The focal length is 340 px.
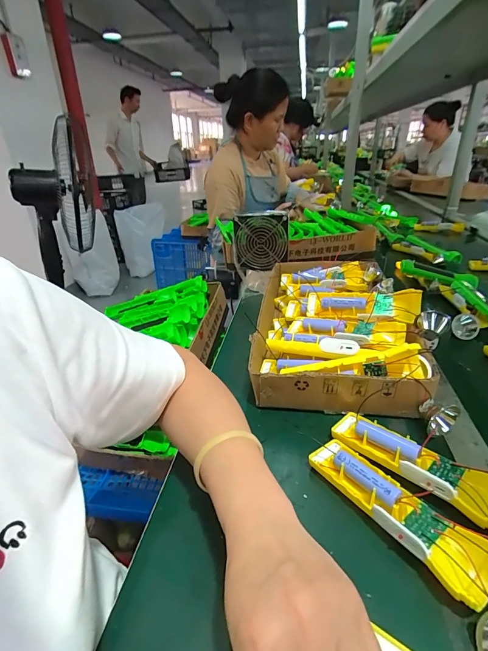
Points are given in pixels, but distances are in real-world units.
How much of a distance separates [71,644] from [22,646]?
0.086 feet

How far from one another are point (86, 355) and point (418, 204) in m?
2.13

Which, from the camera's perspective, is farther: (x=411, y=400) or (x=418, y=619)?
(x=411, y=400)

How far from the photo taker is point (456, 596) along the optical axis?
0.795 feet

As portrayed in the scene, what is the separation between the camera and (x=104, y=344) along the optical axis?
0.867 ft

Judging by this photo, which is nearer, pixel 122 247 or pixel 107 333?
pixel 107 333

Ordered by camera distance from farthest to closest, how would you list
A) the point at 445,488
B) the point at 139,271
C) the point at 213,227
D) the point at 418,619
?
the point at 139,271, the point at 213,227, the point at 445,488, the point at 418,619

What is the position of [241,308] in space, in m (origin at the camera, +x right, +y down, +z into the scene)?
(-0.006, -0.036, 0.730)

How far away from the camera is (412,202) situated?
6.415 feet

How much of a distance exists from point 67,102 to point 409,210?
7.604ft

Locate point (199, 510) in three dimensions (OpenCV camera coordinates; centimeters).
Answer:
(-4.2, 17.6, 32.4)

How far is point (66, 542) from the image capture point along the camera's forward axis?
198 mm

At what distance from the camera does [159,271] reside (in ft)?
6.73

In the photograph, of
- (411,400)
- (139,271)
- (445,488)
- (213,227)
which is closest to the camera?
(445,488)

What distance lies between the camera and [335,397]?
0.41 m

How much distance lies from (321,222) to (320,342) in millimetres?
647

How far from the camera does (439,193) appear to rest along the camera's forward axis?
2.06 meters

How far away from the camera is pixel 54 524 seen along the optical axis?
197 millimetres

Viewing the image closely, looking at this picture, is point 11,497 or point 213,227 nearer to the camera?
point 11,497

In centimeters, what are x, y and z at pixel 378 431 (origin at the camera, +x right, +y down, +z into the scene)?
(14.3, 11.2, 36.2)

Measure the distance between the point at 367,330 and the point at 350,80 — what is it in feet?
5.32

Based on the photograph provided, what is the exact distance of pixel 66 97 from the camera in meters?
2.27
